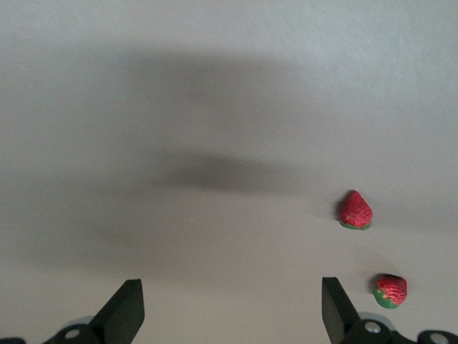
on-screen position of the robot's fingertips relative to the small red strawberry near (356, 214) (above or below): Below.
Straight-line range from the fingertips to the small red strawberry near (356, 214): 7 in.
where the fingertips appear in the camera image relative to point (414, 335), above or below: Above.
